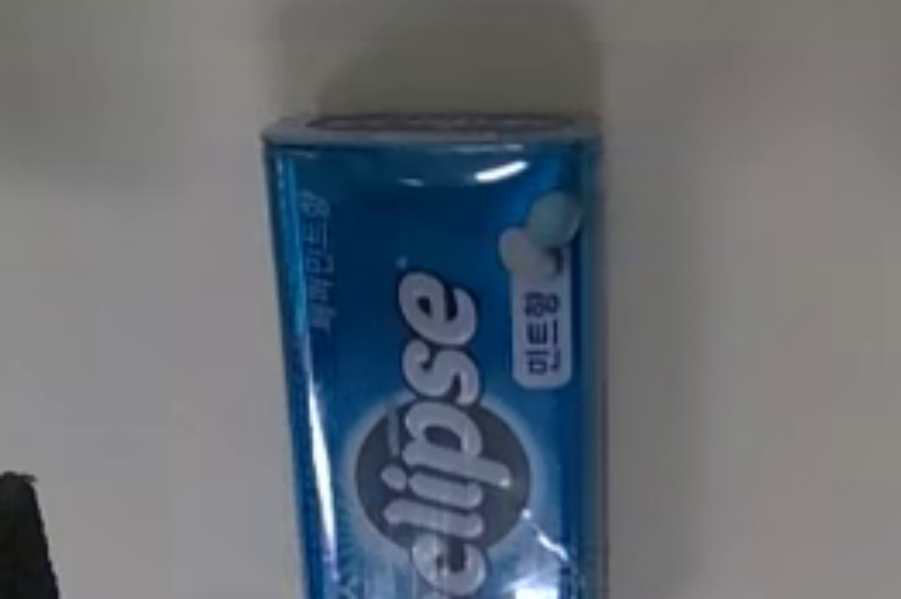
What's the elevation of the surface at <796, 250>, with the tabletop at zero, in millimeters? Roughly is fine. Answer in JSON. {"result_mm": 0}
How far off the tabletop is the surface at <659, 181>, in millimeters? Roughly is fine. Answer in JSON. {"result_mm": 0}
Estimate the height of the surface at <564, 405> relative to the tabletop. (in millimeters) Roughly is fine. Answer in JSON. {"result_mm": 23}
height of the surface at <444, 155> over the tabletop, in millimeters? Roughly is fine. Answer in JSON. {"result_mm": 26}
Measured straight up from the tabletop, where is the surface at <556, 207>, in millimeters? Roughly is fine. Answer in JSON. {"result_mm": 24}
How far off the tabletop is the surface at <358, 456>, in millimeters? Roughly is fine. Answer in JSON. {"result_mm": 24}
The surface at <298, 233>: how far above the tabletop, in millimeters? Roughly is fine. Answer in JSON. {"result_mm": 25}
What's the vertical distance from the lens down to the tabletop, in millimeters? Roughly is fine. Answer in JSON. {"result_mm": 177}
